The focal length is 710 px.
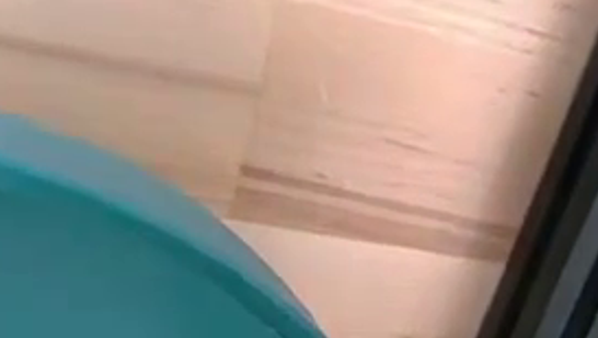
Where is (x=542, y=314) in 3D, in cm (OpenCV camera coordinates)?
(5.4, 3.2, 15.5)

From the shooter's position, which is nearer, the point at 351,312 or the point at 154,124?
the point at 154,124

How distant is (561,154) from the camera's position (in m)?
0.15

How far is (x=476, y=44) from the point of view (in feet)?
0.47

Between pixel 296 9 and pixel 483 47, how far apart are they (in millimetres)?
38

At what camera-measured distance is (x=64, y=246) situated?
121 millimetres

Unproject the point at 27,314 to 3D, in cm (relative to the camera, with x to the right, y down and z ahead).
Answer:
(-5.0, 2.7, 12.9)

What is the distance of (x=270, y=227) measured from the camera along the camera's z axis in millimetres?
151

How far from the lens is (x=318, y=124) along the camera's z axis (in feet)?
0.48

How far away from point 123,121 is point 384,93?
5.2cm

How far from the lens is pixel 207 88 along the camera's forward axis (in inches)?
5.50

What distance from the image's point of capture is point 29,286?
0.413 feet

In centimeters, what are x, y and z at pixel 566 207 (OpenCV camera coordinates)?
(5.8, 0.8, 15.2)

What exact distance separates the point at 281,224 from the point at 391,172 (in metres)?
0.03

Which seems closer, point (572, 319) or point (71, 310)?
point (71, 310)

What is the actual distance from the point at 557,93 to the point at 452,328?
5.8 cm

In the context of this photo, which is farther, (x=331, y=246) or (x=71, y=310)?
(x=331, y=246)

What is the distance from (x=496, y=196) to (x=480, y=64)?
3.0 cm

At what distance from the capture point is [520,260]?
160mm

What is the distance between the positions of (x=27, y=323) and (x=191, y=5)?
0.217 feet

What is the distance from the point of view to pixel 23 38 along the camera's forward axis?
0.434 feet
